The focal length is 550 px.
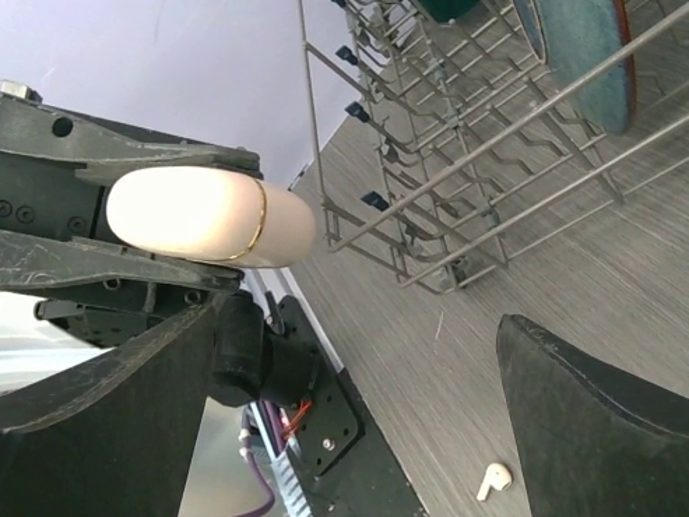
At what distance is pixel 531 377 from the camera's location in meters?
0.12

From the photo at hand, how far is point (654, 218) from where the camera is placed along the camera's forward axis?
369 millimetres

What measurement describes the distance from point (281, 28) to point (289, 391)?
42.5cm

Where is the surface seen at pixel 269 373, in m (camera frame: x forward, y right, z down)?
(0.496, -0.068, 0.104)

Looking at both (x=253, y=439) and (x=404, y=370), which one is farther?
(x=253, y=439)

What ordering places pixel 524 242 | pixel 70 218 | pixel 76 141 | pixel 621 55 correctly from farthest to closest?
pixel 524 242 > pixel 621 55 > pixel 70 218 > pixel 76 141

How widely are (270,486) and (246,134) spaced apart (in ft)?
1.44

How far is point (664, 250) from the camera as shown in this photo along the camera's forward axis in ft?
1.17

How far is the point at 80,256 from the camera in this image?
0.583ft

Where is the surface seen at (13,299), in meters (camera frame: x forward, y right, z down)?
(0.361, -0.215, 0.027)

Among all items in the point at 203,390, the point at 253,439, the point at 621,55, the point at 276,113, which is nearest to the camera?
the point at 203,390

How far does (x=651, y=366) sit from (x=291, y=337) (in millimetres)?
353

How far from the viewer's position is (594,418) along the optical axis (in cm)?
8.6

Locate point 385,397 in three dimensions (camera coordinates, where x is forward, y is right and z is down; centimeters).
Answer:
(48.1, 3.6, 12.3)

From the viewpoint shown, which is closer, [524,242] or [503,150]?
[524,242]

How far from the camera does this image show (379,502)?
17.47 inches

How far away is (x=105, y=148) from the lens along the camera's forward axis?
0.18 metres

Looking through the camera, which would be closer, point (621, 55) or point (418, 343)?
point (621, 55)

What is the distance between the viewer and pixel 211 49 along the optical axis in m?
0.64

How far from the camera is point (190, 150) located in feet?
0.52

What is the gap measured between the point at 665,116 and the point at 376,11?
382 millimetres

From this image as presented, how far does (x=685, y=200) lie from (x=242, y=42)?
0.50m

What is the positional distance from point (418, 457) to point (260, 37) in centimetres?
50.2
